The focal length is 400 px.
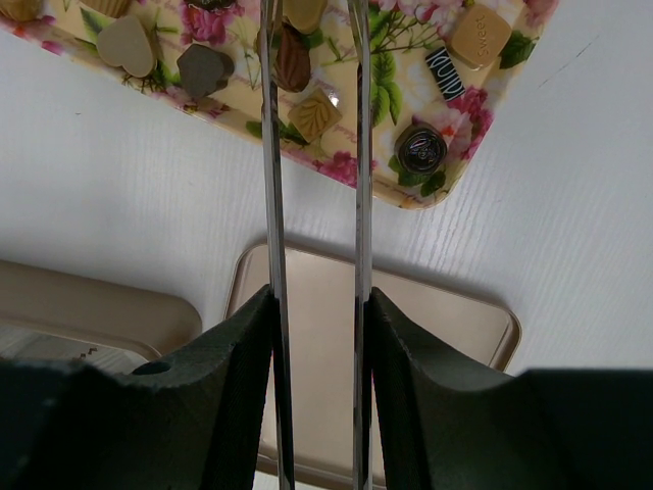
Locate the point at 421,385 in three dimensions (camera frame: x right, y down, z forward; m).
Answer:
(0.015, 0.023, 0.064)

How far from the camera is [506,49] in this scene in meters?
0.200

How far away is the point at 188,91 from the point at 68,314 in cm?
14.0

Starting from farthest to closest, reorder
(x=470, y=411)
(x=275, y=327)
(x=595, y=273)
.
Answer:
1. (x=595, y=273)
2. (x=275, y=327)
3. (x=470, y=411)

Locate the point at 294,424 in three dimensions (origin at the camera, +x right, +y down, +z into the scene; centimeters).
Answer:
(-2.5, 13.5, 29.9)

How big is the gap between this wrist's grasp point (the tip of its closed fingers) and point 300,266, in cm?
10.5

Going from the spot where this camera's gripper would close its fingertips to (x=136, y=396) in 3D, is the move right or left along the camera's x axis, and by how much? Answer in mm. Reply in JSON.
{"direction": "left", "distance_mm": 18}

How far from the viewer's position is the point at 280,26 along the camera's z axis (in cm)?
19.3

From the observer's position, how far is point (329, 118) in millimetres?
205

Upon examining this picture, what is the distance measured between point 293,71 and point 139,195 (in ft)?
0.400

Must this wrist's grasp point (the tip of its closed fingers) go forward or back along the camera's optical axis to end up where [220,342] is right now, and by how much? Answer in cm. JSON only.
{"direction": "back", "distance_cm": 5.6}

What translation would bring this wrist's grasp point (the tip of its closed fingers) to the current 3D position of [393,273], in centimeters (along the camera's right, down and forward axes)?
(4.3, 0.0, 10.0)

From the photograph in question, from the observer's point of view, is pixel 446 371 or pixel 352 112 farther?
pixel 352 112

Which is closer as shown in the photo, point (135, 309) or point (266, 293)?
point (266, 293)

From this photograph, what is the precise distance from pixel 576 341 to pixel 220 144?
0.259 m

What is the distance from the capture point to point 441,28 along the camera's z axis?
0.659 feet

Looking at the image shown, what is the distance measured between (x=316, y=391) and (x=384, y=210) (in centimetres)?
14.1

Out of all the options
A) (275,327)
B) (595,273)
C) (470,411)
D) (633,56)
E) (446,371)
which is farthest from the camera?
(595,273)

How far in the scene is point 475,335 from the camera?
10.37 inches

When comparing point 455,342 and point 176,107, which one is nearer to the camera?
point 176,107

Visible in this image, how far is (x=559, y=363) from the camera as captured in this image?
0.882ft

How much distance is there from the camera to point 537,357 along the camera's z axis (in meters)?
0.268

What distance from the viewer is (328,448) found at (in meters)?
0.306

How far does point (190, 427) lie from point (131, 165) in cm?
22.0

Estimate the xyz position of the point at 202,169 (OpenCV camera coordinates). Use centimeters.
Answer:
(-7.4, -4.4, 23.6)

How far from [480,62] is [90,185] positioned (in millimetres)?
232

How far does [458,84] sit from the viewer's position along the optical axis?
7.99 inches
